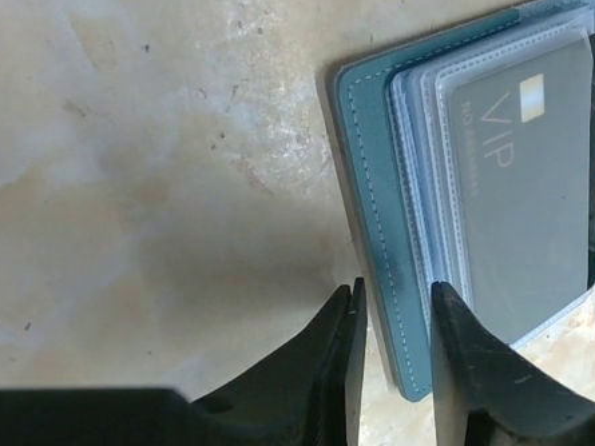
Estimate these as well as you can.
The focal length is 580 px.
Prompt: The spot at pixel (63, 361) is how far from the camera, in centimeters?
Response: 12.8 cm

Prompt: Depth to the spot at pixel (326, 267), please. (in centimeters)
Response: 15.0 cm

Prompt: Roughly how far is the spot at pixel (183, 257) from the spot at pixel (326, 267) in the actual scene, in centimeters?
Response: 3.7 cm

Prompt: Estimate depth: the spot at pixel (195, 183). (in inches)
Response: 5.0 in

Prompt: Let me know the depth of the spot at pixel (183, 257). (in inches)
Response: 5.2 in

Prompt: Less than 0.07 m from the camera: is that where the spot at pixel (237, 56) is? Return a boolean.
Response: false

